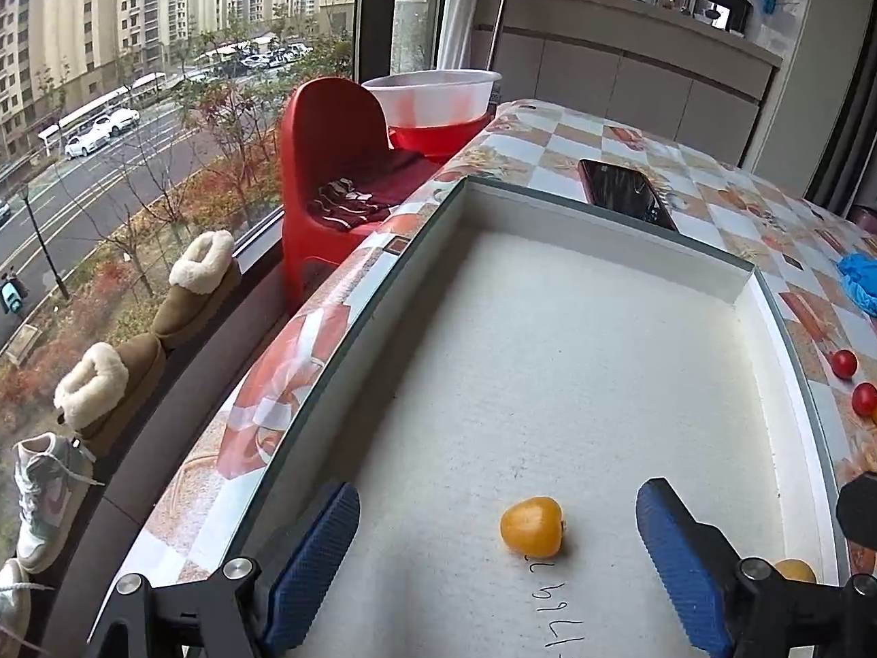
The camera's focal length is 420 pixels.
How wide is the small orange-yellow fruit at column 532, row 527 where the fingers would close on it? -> 0.020 meters
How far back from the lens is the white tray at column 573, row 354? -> 0.206 meters
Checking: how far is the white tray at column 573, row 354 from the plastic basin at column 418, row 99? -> 0.973 meters
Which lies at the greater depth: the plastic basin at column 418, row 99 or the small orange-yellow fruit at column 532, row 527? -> the plastic basin
